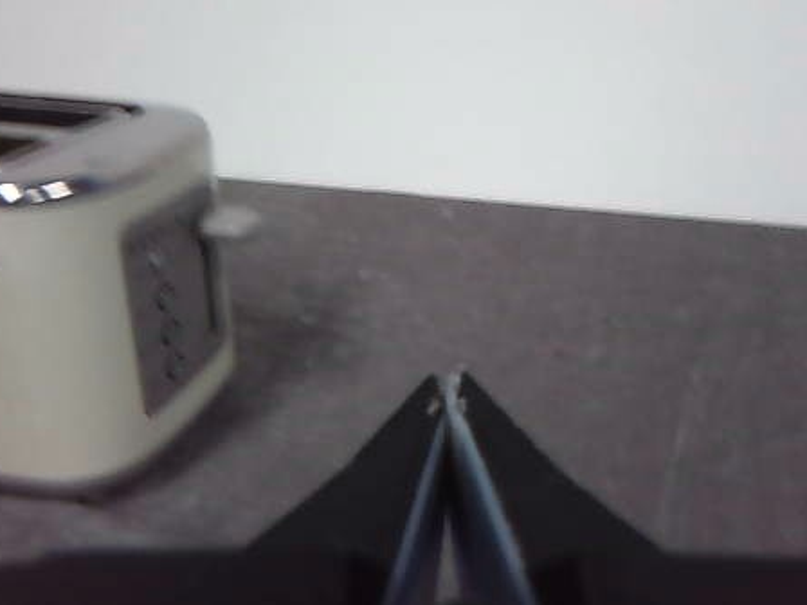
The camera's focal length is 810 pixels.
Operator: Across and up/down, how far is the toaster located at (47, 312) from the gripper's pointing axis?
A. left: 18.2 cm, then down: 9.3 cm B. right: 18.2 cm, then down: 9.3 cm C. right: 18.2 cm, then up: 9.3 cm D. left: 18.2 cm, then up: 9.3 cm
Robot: A
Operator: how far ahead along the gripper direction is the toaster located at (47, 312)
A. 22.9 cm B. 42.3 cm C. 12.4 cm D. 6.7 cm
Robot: A
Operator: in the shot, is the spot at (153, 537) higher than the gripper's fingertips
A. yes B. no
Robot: B
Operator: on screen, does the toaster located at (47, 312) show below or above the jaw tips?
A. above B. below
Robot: A
